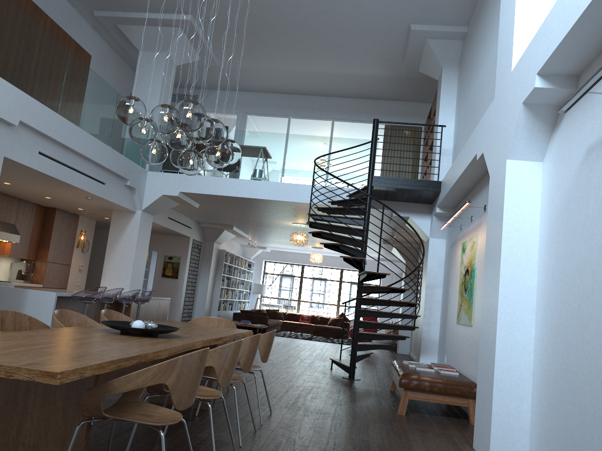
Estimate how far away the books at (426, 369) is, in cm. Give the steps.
Opposite edges: (415, 368), (434, 370)
True span ≈ 24.6 cm
Apparent span = √((434 - 415)² + (370 - 368)²) = 19 px
Focal length ≈ 520 px
Depth = focal length · true span / apparent span = 520 · 24.6 / 19 = 673.3 cm
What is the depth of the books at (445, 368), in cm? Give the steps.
Opposite edges: (432, 366), (456, 369)
True span ≈ 31.0 cm
Apparent span = √((456 - 432)² + (369 - 366)²) = 24 px
Depth = focal length · true span / apparent span = 520 · 31.0 / 24 = 671.7 cm
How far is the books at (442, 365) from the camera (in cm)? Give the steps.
Opposite edges: (432, 365), (454, 367)
True span ≈ 29.7 cm
Apparent span = √((454 - 432)² + (367 - 365)²) = 22 px
Depth = focal length · true span / apparent span = 520 · 29.7 / 22 = 702.0 cm
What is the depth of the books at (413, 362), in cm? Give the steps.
Opposite edges: (402, 361), (421, 363)
True span ≈ 25.2 cm
Apparent span = √((421 - 402)² + (363 - 361)²) = 19 px
Depth = focal length · true span / apparent span = 520 · 25.2 / 19 = 689.7 cm
